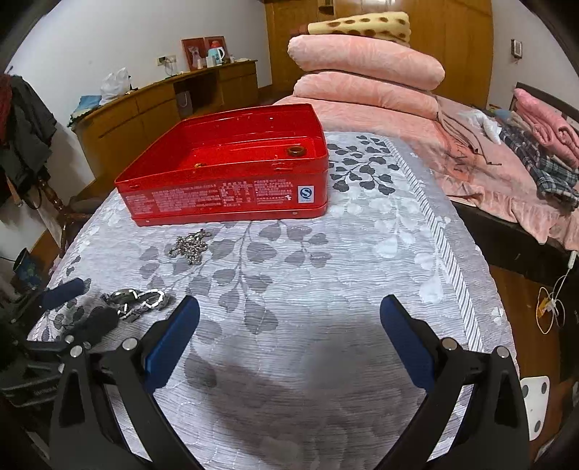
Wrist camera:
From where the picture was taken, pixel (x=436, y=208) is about 0.229 m away.
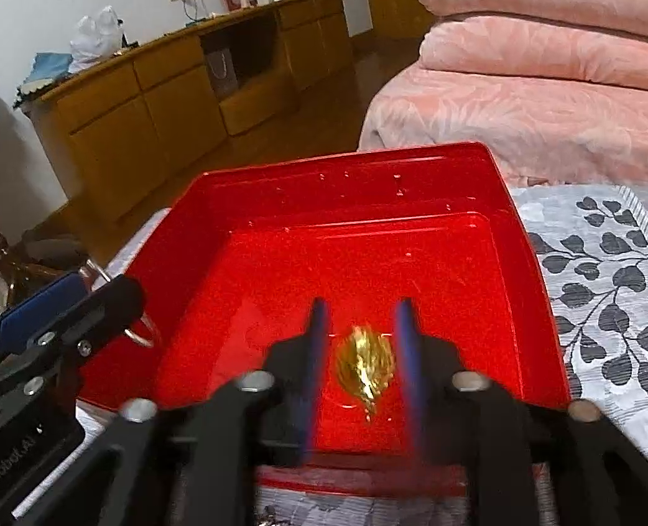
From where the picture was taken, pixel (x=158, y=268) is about 0.266 m away.
